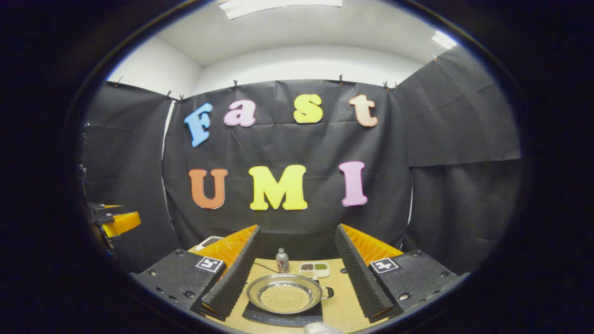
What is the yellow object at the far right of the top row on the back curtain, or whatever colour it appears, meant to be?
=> It is a large orange-pink letter "t".
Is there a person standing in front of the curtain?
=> No, nobody is there.
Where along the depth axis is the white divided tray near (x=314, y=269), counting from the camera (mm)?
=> 662
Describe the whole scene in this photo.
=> A wide fisheye view shows a light wooden table with a shiny metal pan and a few small items on it, between the two dark jaws of a gripper. Black curtains hang behind the table, with large colourful letters attached to them. Above the curtains are white walls and a ceiling with lights.
